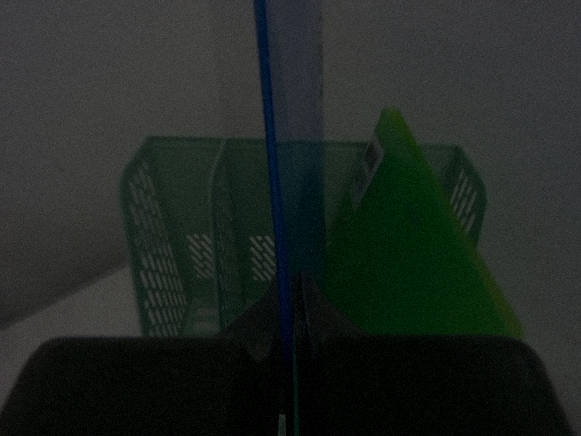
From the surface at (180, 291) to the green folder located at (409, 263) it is 32.2 centimeters.
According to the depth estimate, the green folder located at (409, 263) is 24.4 centimeters from the camera.
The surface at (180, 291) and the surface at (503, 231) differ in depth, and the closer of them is the surface at (503, 231).
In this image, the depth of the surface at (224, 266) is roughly 36.1 centimeters.
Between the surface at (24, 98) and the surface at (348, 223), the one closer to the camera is the surface at (348, 223).
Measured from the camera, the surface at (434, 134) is 41.1 centimeters away.
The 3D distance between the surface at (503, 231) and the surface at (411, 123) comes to 16.3 centimeters.
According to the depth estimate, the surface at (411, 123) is 42.7 centimeters from the camera.
